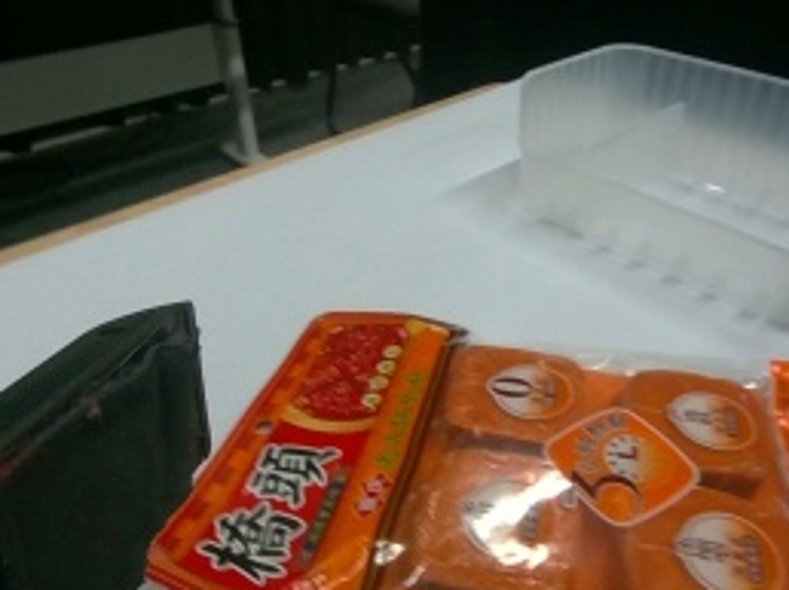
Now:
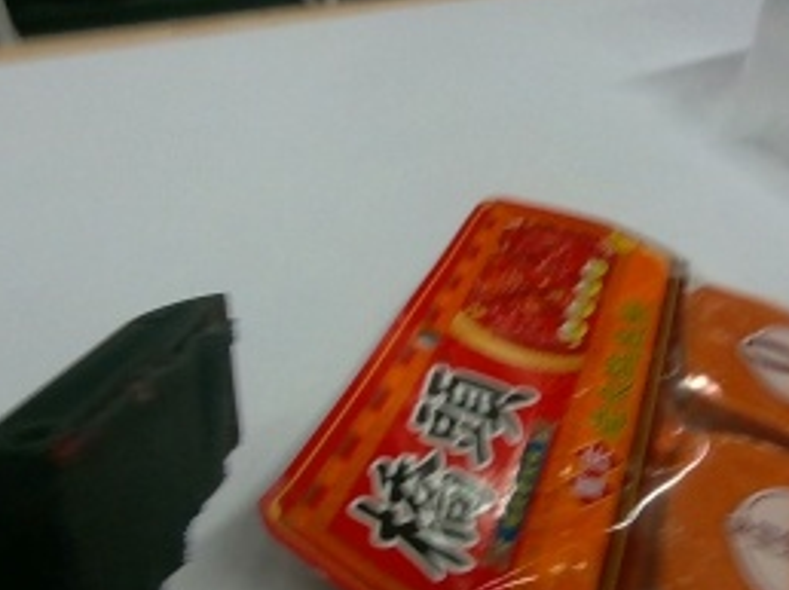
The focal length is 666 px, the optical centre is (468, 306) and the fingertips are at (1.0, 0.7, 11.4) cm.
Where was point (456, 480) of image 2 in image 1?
[277, 519]
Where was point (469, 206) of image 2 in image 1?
[305, 324]
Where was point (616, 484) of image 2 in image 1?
[385, 499]
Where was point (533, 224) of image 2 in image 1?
[349, 329]
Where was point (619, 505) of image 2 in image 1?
[385, 512]
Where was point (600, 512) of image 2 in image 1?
[373, 518]
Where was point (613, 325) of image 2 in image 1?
[399, 390]
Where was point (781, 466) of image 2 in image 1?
[506, 461]
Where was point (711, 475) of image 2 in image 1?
[452, 477]
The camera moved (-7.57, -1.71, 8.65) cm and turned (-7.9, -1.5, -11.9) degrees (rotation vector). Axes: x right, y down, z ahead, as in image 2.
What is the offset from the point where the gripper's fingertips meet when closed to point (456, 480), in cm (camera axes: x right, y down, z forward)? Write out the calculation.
In image 1: (277, 519)
Lens distortion: small
Without the rotation = (277, 519) rotated by (7.9, 1.5, 11.9) degrees = (272, 381)
Disparity in x = 272 - 456 = -184 px
Pixels from centre = 272 - 468 = -196 px
Depth = (focal length * move right - pixels from centre * move ahead) / disparity = (666 * (-7.57) - (-196) * 8.65) / (-184) = (-5041.62 - (-1695.4)) / (-184) = -3346.22 / (-184) = 18.2 cm
Right of the camera = (x - centre x) * depth / focal length = (456 - 468) * 18.2 / 666 = -0.3 cm
Down from the camera = (y - centre y) * depth / focal length = (480 - 306) * 18.2 / 666 = 4.8 cm
Offset = (right, down, depth) - fingertips = (-0.3, 4.8, 18.2) - (1.0, 0.7, 11.4) = (-1.3, 4.1, 6.8) cm
Would closing now pinch that exact spot? no
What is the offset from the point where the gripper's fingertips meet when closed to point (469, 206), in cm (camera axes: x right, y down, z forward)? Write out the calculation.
In image 1: (305, 324)
Lens distortion: small
Without the rotation = (305, 324) rotated by (7.9, 1.5, 11.9) degrees = (331, 200)
Disparity in x = 331 - 469 = -138 px
Pixels from centre = 331 - 468 = -137 px
Depth = (focal length * move right - pixels from centre * move ahead) / disparity = (666 * (-7.57) - (-137) * 8.65) / (-138) = (-5041.62 - (-1185.05)) / (-138) = -3856.57 / (-138) = 27.9 cm
Right of the camera = (x - centre x) * depth / focal length = (469 - 468) * 27.9 / 666 = 0.0 cm
Down from the camera = (y - centre y) * depth / focal length = (206 - 306) * 27.9 / 666 = -4.2 cm
Offset = (right, down, depth) - fingertips = (0.0, -4.2, 27.9) - (1.0, 0.7, 11.4) = (-1.0, -4.9, 16.5) cm
Would closing now pinch that exact spot? no
